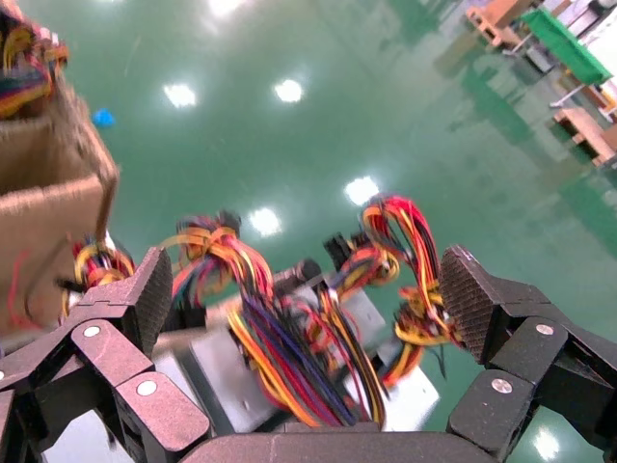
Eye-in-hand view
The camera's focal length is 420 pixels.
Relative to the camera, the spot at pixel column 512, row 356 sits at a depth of 9.2 cm.
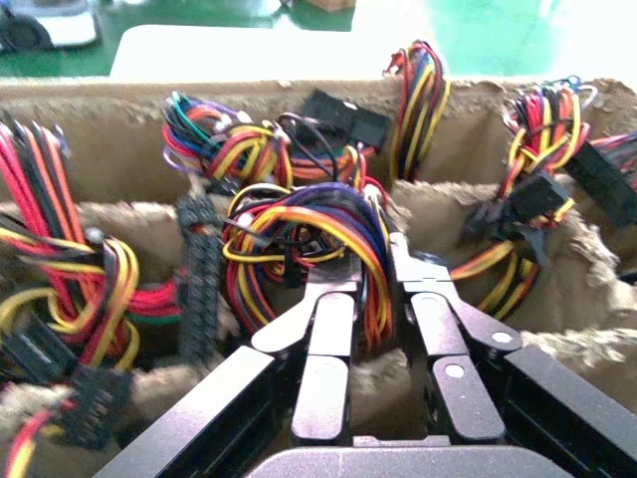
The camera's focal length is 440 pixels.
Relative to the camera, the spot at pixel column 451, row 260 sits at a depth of 24.1 cm.
